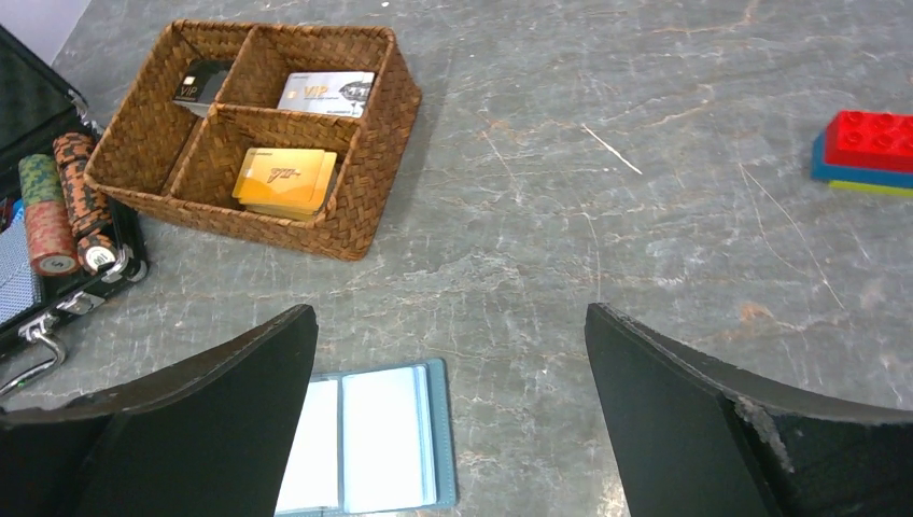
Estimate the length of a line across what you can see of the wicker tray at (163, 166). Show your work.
Real span ≈ 27.4 cm
Edges: (128, 93), (401, 152)
Span in pixels = √((401 - 128)² + (152 - 93)²) = 279 px
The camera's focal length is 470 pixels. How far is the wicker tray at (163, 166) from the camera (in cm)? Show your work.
Distance from the camera = focal length × real span / span in pixels = 470 × 27.4 / 279 = 46.2 cm
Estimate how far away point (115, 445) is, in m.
0.062
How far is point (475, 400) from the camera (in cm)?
34.8
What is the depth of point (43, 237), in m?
0.444
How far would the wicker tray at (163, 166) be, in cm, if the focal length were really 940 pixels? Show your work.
Distance from the camera = focal length × real span / span in pixels = 940 × 27.4 / 279 = 92.3 cm
